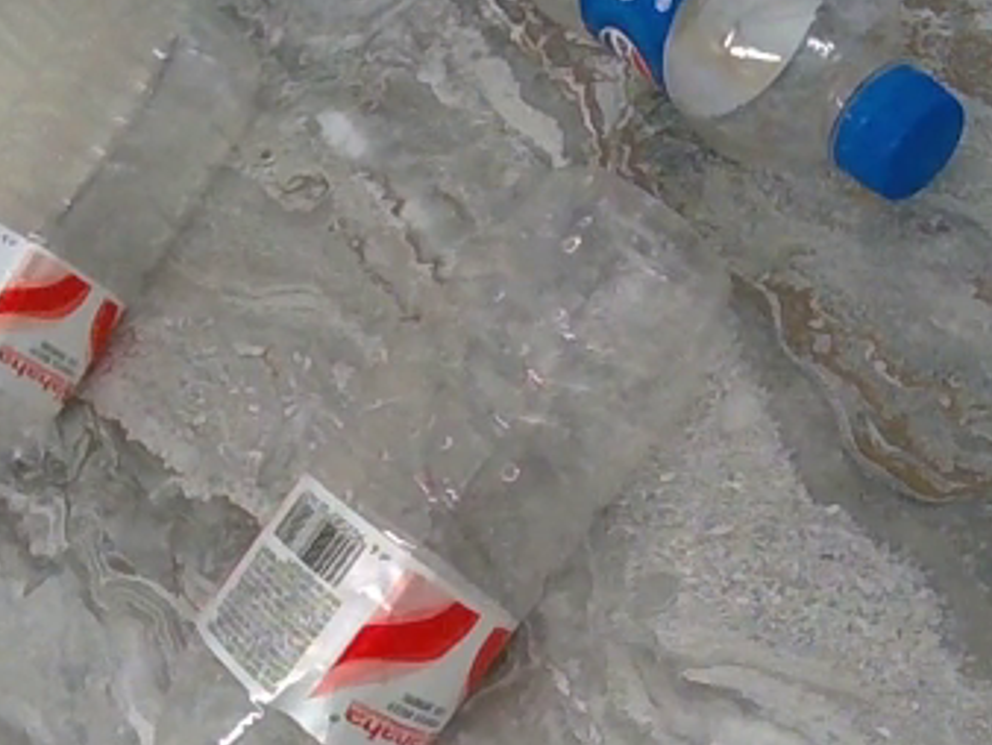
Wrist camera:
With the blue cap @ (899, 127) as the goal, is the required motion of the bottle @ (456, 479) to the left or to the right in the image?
right
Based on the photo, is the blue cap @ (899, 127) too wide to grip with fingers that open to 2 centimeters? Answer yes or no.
yes
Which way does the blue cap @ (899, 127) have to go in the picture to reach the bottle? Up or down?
down
